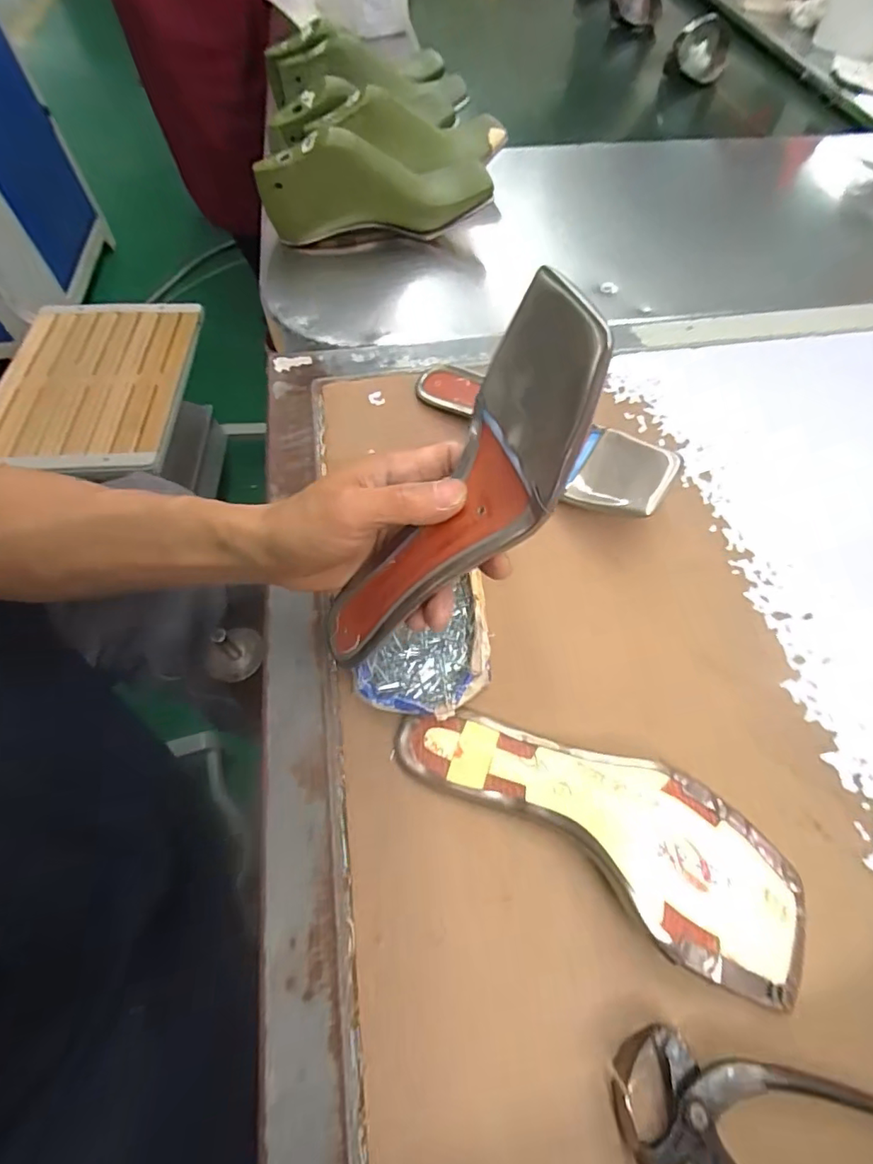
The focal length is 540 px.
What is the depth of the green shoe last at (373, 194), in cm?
57.1
